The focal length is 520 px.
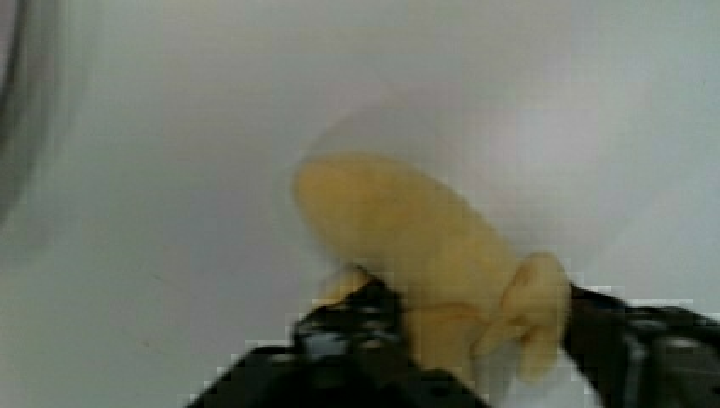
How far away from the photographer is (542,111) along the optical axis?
0.165m

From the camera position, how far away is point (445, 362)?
0.478 feet

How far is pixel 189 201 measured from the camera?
16.7 cm

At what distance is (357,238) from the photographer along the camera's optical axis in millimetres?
159

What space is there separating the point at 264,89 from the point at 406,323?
0.084 m

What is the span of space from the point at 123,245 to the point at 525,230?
128 mm

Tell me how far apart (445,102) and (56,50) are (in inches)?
4.90

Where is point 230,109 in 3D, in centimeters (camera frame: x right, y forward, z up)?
(-4.4, 16.6, 2.8)

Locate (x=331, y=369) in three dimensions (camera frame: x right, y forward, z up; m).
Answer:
(-0.007, 0.107, -0.035)

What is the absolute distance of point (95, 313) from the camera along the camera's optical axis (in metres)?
0.167

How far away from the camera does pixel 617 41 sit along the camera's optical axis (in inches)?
6.52

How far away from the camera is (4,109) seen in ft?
0.547

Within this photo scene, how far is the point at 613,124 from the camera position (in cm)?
16.5

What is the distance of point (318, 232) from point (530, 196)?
0.068m

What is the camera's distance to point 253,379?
0.095 meters

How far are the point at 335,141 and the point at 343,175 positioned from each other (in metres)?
0.012

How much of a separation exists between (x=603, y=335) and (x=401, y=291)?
54 mm

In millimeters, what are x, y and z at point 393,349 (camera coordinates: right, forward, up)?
(5, 108, -31)
